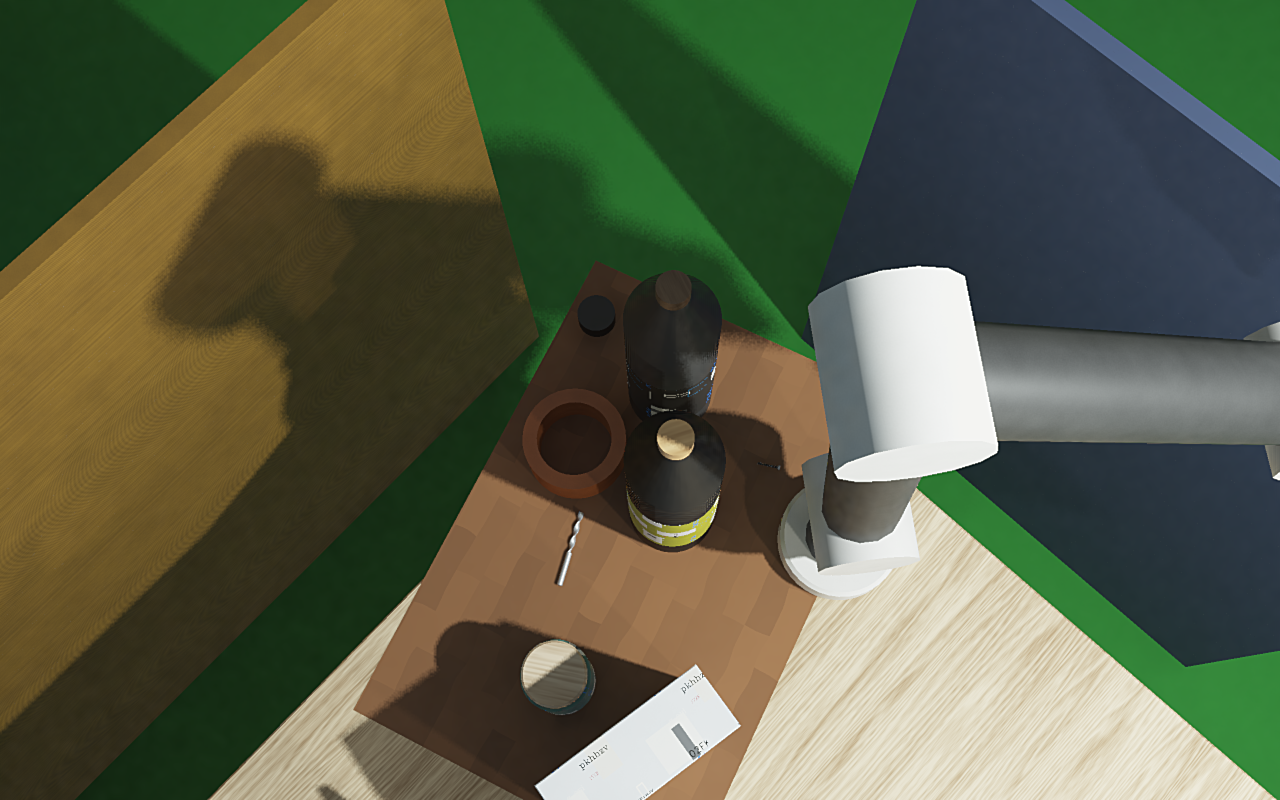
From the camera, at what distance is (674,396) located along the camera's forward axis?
3.973ft

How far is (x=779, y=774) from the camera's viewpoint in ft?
4.089

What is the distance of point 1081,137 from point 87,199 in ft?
3.017

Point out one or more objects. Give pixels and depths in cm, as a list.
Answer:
- jar [557, 677]: 116.2 cm
- bottle [671, 344]: 109.8 cm

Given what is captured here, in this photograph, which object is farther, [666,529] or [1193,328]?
[1193,328]

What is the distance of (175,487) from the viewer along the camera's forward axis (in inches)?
62.09

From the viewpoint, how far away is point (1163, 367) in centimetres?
77.6

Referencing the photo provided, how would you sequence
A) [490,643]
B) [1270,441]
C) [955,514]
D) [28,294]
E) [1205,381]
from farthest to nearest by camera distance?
[955,514] → [490,643] → [28,294] → [1270,441] → [1205,381]

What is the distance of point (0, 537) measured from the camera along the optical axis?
1.337 m

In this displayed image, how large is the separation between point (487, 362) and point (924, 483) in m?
0.784

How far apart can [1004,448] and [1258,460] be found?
54.5 centimetres

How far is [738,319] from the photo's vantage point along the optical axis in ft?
7.552

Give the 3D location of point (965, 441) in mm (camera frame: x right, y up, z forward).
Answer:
(173, -22, 677)

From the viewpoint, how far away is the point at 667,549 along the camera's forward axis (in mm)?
1289

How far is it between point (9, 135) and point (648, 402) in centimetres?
175.3

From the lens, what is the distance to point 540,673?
3.815ft

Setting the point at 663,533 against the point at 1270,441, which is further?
the point at 663,533

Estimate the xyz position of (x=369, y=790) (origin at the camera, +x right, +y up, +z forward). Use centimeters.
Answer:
(-26.5, -38.2, 124.8)
